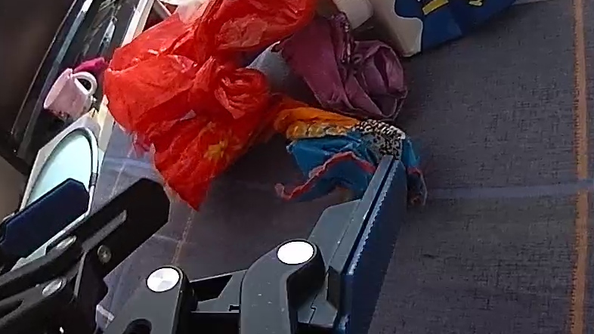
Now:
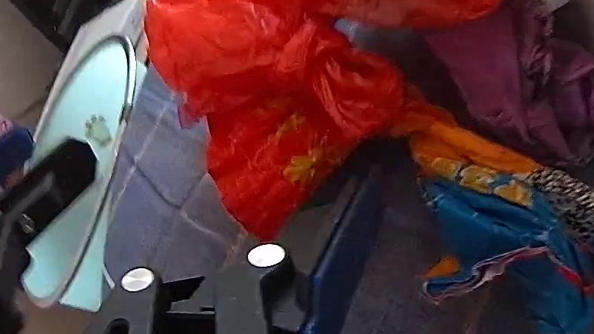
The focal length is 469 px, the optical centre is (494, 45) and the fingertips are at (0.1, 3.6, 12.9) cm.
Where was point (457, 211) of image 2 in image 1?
[304, 148]
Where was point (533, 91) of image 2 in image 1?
[347, 72]
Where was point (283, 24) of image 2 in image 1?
[196, 63]
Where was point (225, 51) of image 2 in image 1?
[160, 88]
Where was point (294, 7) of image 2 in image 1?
[201, 51]
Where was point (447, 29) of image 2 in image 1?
[286, 41]
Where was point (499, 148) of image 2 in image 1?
[334, 115]
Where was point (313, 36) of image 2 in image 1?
[213, 64]
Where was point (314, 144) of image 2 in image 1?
[223, 137]
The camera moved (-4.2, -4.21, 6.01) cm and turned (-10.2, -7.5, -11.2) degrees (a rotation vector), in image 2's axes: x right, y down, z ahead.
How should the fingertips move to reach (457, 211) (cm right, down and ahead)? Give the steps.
Match in image 1: (304, 148)
Lens distortion: noticeable, but triangulation still works here
Corrected for the turn = (304, 148) rotated by (10.2, 7.5, 11.2) degrees = (367, 30)
Shift in y = 30 - 211 = -181 px
Pixels from centre = 30 - 45 = -15 px
Depth = (focal length * move down - pixels from centre * move ahead) / shift = (469 * (-4.21) - (-15) * 6.01) / (-181) = (-1974.49 - (-90.15)) / (-181) = -1884.34 / (-181) = 10.4 cm
Right of the camera = (x - centre x) * depth / focal length = (457 - 494) * 10.4 / 469 = -0.8 cm
Down from the camera = (y - centre y) * depth / focal length = (211 - 45) * 10.4 / 469 = 3.7 cm
Offset = (right, down, depth) - fingertips = (-0.8, 3.7, 10.4) - (0.1, 3.6, 12.9) = (-0.9, 0.1, -2.5) cm
Would the fingertips close on that exact spot? yes
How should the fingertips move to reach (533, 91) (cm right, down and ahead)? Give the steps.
Match in image 1: (347, 72)
Lens distortion: small
Corrected for the turn = (347, 72) rotated by (10.2, 7.5, 11.2) degrees = (416, -34)
Shift in y = -34 - 91 = -125 px
Pixels from centre = -34 - 45 = -79 px
Depth = (focal length * move down - pixels from centre * move ahead) / shift = (469 * (-4.21) - (-79) * 6.01) / (-125) = (-1974.49 - (-474.79)) / (-125) = -1499.7 / (-125) = 12.0 cm
Right of the camera = (x - centre x) * depth / focal length = (533 - 494) * 12.0 / 469 = 1.0 cm
Down from the camera = (y - centre y) * depth / focal length = (91 - 45) * 12.0 / 469 = 1.2 cm
Offset = (right, down, depth) - fingertips = (1.0, 1.2, 12.0) - (0.1, 3.6, 12.9) = (0.9, -2.4, -0.9) cm
Would the fingertips close on that exact spot? no
